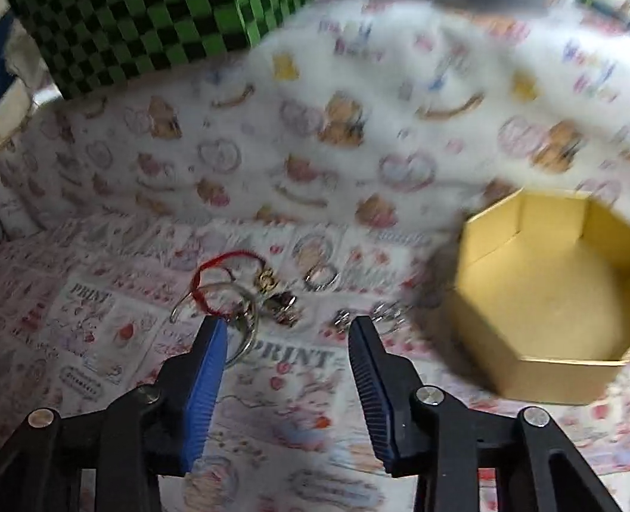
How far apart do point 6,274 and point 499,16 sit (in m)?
0.528

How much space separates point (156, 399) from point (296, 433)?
0.113 meters

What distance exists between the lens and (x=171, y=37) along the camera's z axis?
165 mm

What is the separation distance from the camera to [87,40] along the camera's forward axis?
6.78 inches

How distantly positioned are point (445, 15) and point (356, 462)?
222 mm

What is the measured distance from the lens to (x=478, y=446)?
68 mm

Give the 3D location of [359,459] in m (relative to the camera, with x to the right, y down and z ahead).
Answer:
(0.022, 0.096, 0.154)

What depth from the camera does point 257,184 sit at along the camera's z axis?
268 millimetres

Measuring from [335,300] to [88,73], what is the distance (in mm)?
229

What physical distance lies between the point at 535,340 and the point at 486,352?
1.58 inches

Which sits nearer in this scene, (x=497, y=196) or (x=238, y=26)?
(x=238, y=26)

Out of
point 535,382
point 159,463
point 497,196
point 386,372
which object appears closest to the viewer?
point 159,463

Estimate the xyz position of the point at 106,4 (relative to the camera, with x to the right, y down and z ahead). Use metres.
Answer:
(-0.120, -0.146, 0.150)

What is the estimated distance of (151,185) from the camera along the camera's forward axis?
29.7 cm

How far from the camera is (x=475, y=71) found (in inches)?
6.30

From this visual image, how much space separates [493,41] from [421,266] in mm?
142

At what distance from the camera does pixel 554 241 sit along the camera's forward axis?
21.2 cm

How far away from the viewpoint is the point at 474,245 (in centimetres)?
20.9

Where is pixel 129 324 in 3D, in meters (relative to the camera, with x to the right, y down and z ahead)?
(-0.131, 0.051, 0.234)

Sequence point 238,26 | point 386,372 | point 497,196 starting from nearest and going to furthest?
point 386,372, point 238,26, point 497,196

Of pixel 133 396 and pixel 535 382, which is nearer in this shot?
pixel 133 396

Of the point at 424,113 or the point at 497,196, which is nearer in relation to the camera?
the point at 424,113

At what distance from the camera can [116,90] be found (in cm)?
22.7
